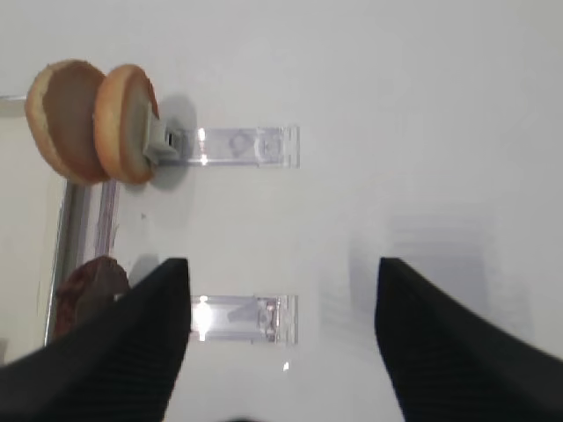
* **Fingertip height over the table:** 9.7 inches
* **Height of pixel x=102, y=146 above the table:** 3.5 inches
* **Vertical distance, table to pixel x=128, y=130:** 3.1 inches
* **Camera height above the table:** 14.6 inches
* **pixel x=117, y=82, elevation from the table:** 3.7 inches
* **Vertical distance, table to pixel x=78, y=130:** 3.3 inches
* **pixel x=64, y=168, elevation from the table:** 3.5 inches
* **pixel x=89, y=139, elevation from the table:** 2.8 inches
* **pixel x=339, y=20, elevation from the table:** 0.0 inches
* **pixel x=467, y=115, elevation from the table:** 0.0 inches
